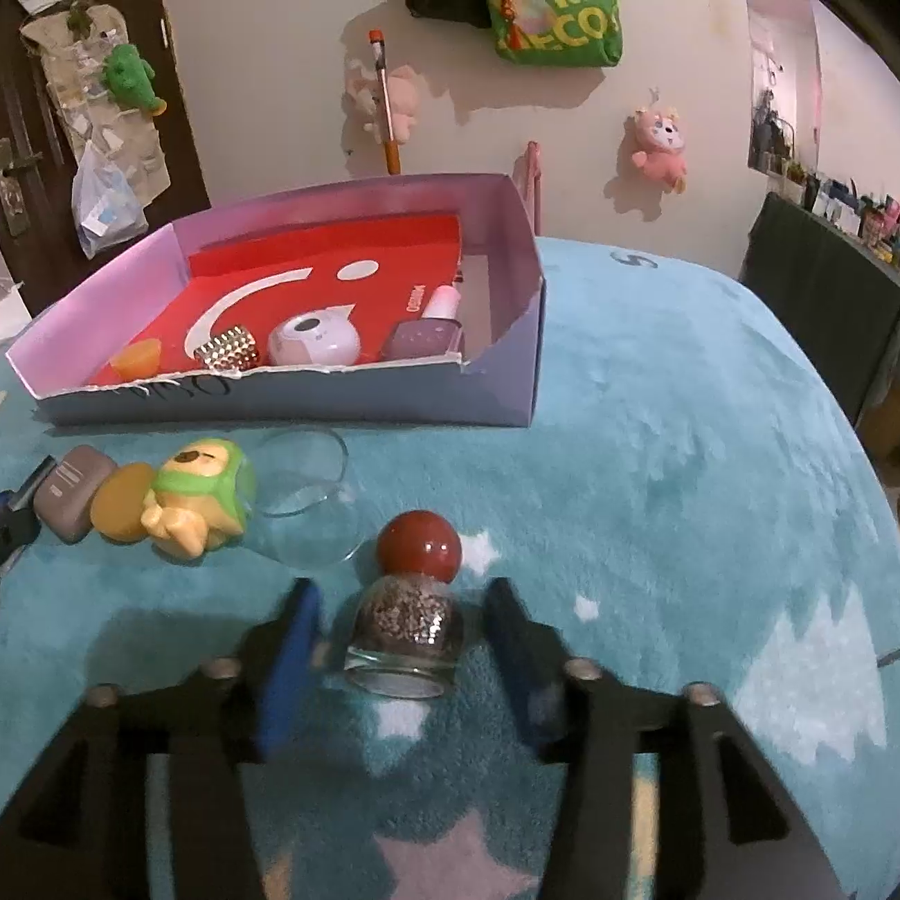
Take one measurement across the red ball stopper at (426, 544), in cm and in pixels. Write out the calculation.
Physical size ≈ 2.4 cm
Endpoints: (378, 538), (462, 550)
Size in the image = √((462 − 378)² + (550 − 538)²) = 85 px
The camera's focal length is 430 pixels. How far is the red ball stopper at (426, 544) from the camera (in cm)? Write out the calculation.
Distance from the camera = focal length × physical size ÷ size in the image = 430 × 2.4 ÷ 85 = 12.1 cm
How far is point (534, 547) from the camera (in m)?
0.14
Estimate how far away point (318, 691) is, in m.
0.11
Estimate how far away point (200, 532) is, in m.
0.13
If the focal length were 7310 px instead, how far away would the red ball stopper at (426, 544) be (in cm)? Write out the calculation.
Distance from the camera = focal length × physical size ÷ size in the image = 7310 × 2.4 ÷ 85 = 206.4 cm
